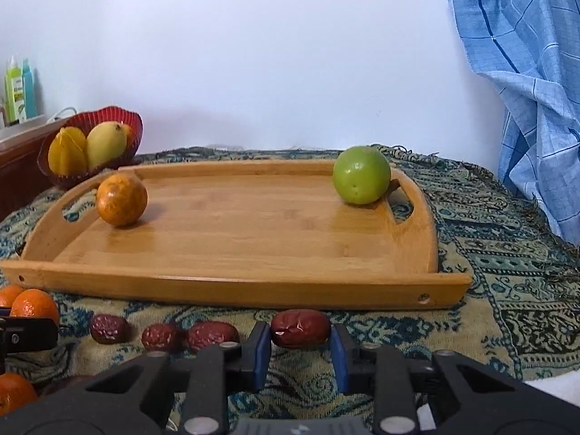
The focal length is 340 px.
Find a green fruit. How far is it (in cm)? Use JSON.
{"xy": [361, 171], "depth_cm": 30.6}
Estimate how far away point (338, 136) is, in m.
0.688
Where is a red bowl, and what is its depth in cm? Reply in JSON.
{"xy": [85, 120], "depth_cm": 56.8}
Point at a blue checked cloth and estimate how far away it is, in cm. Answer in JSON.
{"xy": [536, 18], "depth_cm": 39.3}
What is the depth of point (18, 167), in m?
0.458
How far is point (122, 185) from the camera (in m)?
0.280
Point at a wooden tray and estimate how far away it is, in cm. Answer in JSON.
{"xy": [268, 234], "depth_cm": 28.4}
